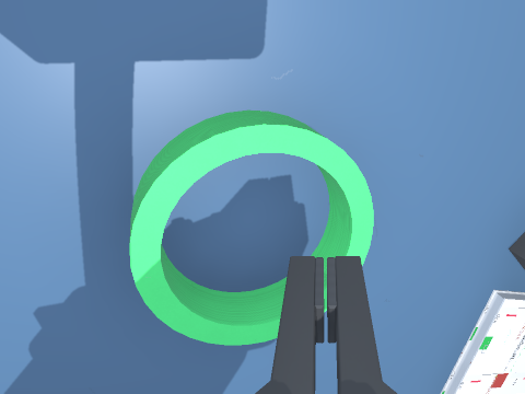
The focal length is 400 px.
[INFO] axial distance tip to the roll of tape @ (190, 163): 1.5in
[INFO] the roll of tape @ (190, 163) lateral position vs fingertips: left: 1.8in
[INFO] L/R of the spot at pixel (371, 21) w.r.t. gripper: right
[INFO] the spot at pixel (136, 23) lateral side vs the fingertips: left
